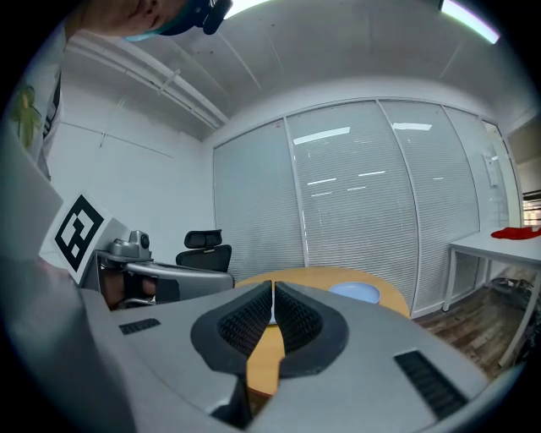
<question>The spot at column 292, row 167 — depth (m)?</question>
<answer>I'd estimate 1.302 m.</answer>
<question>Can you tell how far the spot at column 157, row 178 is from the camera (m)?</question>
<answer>Close to 1.165 m.</answer>
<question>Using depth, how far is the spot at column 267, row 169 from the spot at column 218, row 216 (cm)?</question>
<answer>My estimate is 87.6 cm.</answer>
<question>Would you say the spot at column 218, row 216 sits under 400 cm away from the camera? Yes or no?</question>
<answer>yes</answer>
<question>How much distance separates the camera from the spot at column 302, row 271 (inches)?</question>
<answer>Maybe 39.7 in.</answer>
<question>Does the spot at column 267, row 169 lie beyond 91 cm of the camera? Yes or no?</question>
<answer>yes</answer>
